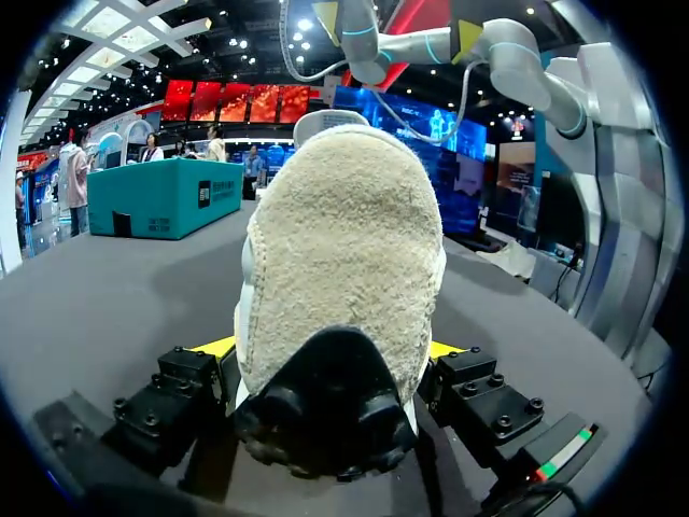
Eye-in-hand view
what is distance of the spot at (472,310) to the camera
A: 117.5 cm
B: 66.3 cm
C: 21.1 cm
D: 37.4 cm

C: 21.1 cm

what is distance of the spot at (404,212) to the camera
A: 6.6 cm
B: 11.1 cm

A: 6.6 cm

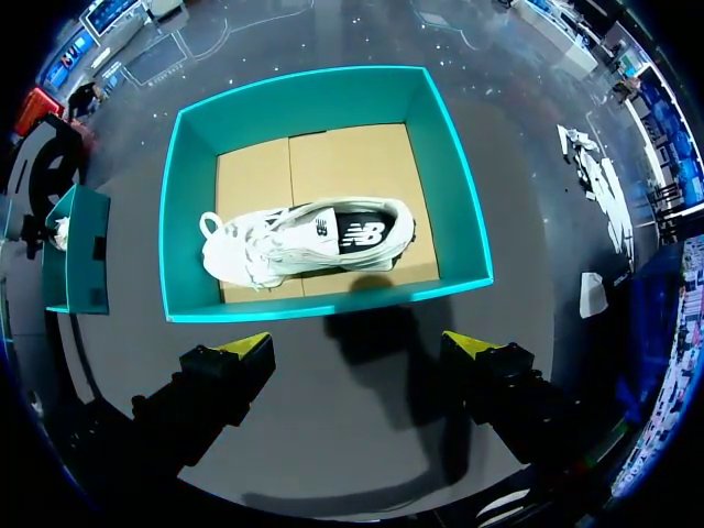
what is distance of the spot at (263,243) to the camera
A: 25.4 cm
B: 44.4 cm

A: 25.4 cm

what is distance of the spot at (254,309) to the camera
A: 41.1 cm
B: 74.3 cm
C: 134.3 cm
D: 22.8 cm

D: 22.8 cm

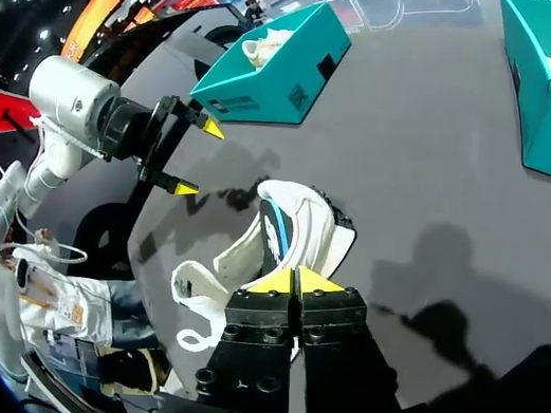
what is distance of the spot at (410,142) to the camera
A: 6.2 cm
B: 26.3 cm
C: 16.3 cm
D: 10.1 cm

B: 26.3 cm

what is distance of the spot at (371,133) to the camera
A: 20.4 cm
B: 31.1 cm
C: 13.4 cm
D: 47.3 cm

B: 31.1 cm

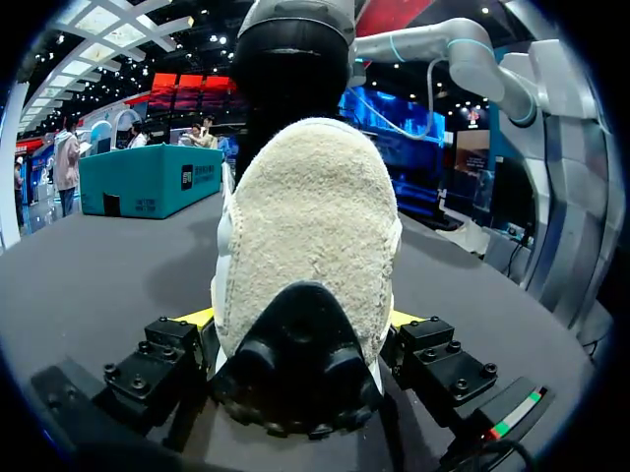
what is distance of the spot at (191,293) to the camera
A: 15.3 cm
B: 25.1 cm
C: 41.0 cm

A: 15.3 cm

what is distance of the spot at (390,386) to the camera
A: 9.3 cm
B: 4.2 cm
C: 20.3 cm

A: 9.3 cm

